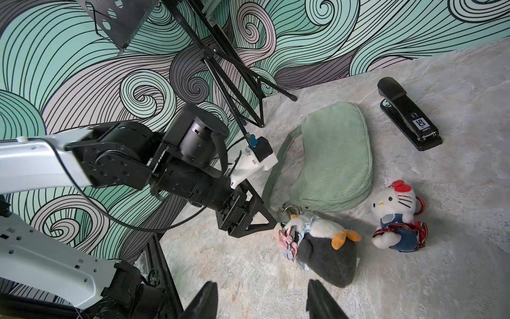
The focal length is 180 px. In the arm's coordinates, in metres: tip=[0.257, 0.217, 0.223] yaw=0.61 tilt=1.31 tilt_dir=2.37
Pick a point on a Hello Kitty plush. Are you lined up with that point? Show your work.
Hello Kitty plush: pixel (395, 218)
Spot straight below the gripper: (362, 312)
Offset right in the image ~ 0.078 m
Offset up in the image ~ 0.081 m
Image right, in the arm's axes = (cos(yaw), sin(yaw)) = (cos(0.61), sin(0.61)) = (0.820, 0.573)
Image up, in the arm's axes = (-sin(yaw), cos(yaw)) = (-0.573, 0.820)
Move = offset right * image right + offset up * image up = 0.078 * (0.820, 0.573) + 0.081 * (-0.573, 0.820) = (0.018, 0.111) m
Goal = tip + move = (0.257, 0.217) + (0.018, 0.111) = (0.275, 0.328) m
Length of the move = sqrt(0.018**2 + 0.111**2) = 0.112 m
Lined up (within 0.02 m)? 0.112 >= 0.02, so no
